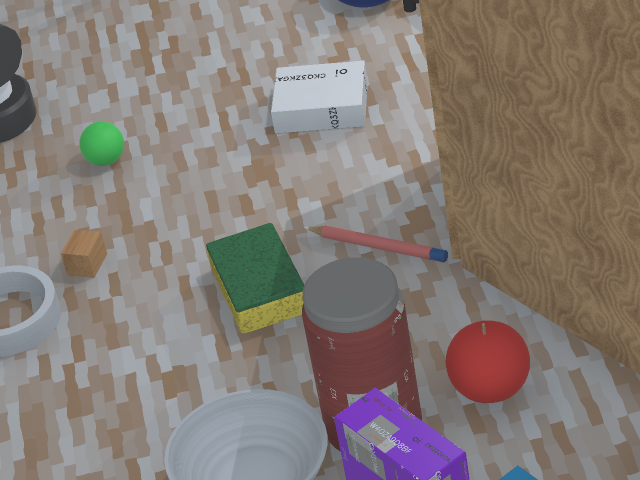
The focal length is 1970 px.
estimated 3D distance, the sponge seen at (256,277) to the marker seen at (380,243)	12 cm
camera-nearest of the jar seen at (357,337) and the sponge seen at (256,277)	the jar
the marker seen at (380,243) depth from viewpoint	174 cm
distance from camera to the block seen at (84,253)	176 cm
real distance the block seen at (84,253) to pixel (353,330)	38 cm
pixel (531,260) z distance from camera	162 cm
